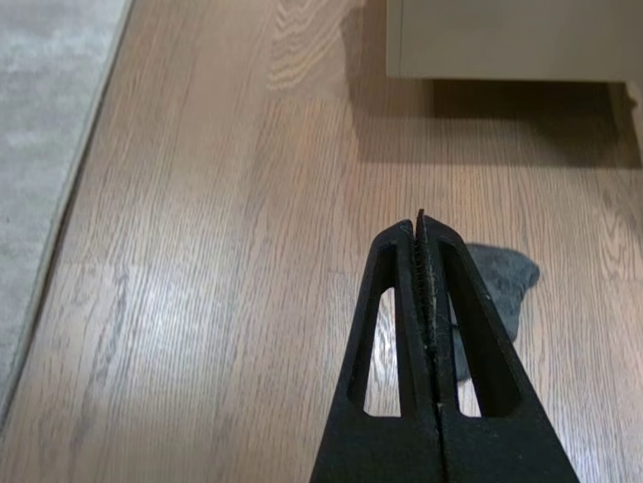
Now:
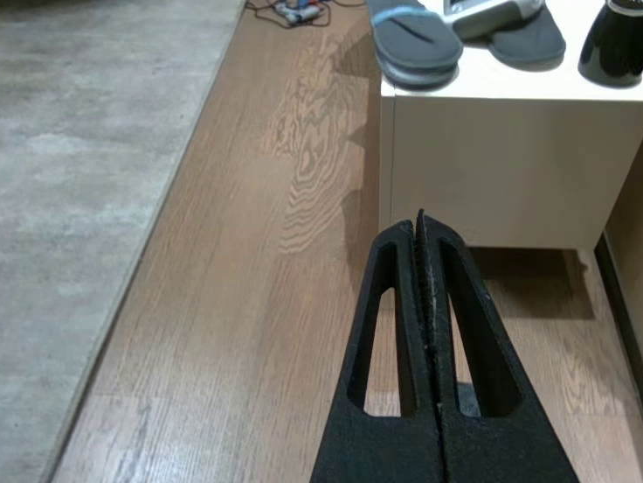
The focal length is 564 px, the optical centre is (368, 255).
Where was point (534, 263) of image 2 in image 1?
[573, 100]
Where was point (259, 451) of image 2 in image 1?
[252, 325]
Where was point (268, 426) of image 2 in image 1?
[262, 296]
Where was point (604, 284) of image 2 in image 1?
out of view
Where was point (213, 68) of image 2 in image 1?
out of view
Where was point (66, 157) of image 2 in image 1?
out of view
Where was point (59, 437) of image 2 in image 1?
[29, 312]
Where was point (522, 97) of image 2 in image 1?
out of view
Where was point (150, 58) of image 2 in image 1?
out of view
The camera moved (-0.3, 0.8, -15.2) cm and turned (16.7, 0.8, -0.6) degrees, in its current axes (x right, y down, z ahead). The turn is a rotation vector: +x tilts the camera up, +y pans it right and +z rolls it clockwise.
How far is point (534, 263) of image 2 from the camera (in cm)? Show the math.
Same point in image 1: (573, 100)
Lens distortion: small
Corrected for the turn = (573, 100) rotated by (-16.7, -0.8, 0.6) degrees = (558, 270)
Parallax in x = 558 - 534 = 24 px
Pixels from centre = 558 - 368 = 190 px
Depth = (focal length * move right - pixels from centre * move ahead) / parallax = (564 * (-0.3) - 190 * (-15.2)) / 24 = (-169.2 - (-2888)) / 24 = 2718.8 / 24 = 113.3 cm
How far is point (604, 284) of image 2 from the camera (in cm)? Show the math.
Same point in image 1: out of view, so can't triangulate
Depth by eye ~ 108.6 cm
